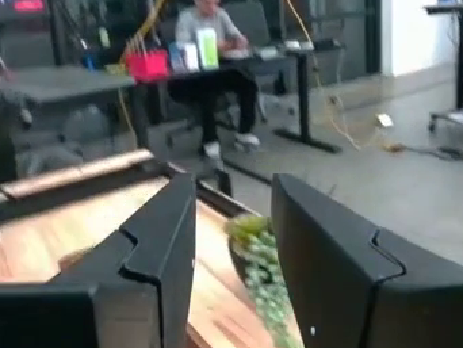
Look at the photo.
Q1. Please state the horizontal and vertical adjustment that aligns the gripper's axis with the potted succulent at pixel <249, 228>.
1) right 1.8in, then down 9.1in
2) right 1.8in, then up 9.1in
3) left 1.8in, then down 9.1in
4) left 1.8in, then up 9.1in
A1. 1

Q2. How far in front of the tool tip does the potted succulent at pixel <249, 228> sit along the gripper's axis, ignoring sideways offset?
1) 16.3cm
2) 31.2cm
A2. 2

